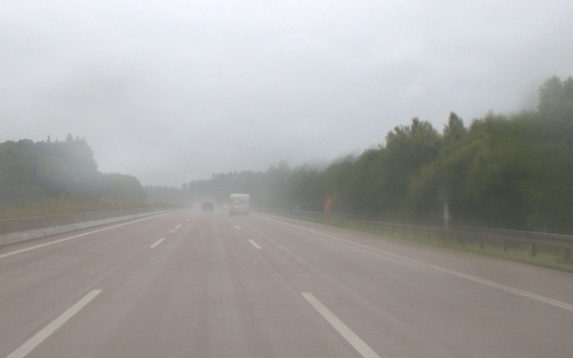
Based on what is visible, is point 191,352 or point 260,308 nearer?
point 191,352

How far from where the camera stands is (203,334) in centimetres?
841

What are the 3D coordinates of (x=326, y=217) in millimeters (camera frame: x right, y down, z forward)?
(3167, 2955, 60569)

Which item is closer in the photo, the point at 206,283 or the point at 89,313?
the point at 89,313

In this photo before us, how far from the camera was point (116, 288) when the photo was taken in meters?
12.5

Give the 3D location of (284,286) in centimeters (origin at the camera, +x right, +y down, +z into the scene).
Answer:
(-3, 184, 1346)

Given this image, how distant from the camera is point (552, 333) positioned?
891 cm

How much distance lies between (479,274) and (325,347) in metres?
8.94

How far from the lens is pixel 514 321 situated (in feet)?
32.5

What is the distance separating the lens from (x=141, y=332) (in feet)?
27.5

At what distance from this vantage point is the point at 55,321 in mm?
9112

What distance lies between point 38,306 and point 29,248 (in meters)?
12.4

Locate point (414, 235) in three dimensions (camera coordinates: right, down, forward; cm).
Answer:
(527, 223, 3148)

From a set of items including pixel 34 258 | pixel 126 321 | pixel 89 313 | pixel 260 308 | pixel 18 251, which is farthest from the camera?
pixel 18 251

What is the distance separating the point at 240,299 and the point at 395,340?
3.71 metres

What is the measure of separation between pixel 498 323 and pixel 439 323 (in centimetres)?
79

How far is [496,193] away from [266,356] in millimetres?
60836

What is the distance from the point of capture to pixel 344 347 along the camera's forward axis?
7807 mm

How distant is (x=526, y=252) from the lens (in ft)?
71.0

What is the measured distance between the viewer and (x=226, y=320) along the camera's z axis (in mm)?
9462

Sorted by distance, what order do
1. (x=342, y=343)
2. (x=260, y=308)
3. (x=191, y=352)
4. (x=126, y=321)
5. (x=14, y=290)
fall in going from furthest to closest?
1. (x=14, y=290)
2. (x=260, y=308)
3. (x=126, y=321)
4. (x=342, y=343)
5. (x=191, y=352)

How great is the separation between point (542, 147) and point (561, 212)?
5.79 m

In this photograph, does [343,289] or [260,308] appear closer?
[260,308]
